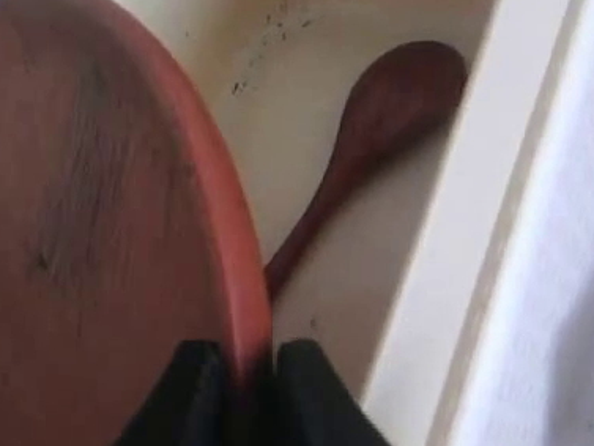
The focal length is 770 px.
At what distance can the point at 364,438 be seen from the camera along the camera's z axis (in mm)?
89

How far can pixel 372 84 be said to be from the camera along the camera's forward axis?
286 mm

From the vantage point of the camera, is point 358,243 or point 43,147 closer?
point 43,147

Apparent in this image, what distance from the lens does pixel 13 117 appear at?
17.2cm

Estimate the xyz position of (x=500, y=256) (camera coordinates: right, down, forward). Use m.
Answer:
(0.044, 0.007, 0.172)

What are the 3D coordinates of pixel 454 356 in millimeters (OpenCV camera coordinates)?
(33, 28, 167)

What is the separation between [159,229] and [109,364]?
3.2 centimetres

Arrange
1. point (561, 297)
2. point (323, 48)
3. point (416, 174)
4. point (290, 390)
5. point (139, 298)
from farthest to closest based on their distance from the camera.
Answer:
point (323, 48)
point (416, 174)
point (561, 297)
point (139, 298)
point (290, 390)

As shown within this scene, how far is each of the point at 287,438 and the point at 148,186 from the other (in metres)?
0.053

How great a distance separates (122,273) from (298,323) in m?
0.145

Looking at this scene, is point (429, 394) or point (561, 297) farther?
point (561, 297)

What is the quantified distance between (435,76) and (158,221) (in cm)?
17.3

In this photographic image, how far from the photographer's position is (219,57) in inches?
12.69

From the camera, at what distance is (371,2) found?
12.13 inches

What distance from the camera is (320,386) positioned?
0.101 metres

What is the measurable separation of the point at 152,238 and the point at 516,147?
85 millimetres

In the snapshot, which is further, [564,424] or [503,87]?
[564,424]

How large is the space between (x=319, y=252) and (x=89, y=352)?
0.472ft

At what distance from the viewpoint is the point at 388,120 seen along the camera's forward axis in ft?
0.914

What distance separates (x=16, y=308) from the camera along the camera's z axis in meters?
0.176

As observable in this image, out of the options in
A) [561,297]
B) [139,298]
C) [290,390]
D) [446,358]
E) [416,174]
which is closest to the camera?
[290,390]

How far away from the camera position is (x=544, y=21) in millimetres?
166

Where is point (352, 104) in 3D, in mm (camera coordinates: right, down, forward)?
(20, -44, 287)
